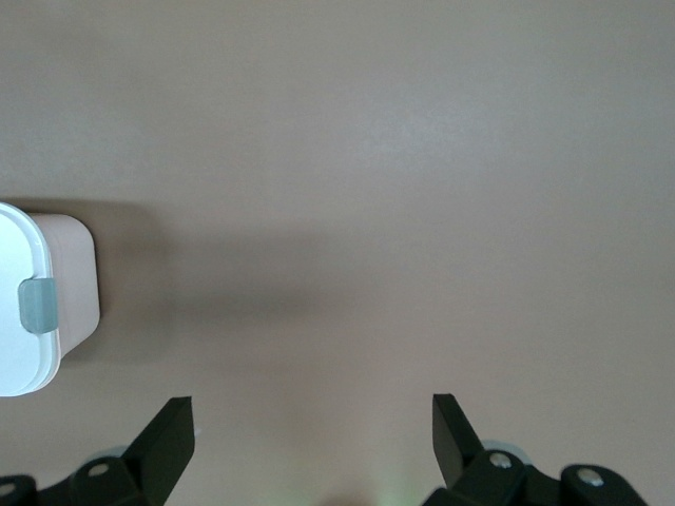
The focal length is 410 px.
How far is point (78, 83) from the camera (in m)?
0.570
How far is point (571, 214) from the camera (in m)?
0.586
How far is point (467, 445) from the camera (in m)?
0.114
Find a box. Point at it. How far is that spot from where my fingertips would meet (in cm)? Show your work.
Where the fingertips would meet: at (313, 403), depth ≈ 16.4 cm
Box: at (33, 306), depth ≈ 46.5 cm
Ahead = object depth - fingertip depth = 46.5 - 16.4 = 30.1 cm
Right of the fingertips ≈ -34.2 cm
Down from the fingertips ≈ 0.0 cm
Straight-line distance = √(ahead² + right² + down²) = √(30.1² + (-34.2)² + 0.0²) = 45.6 cm
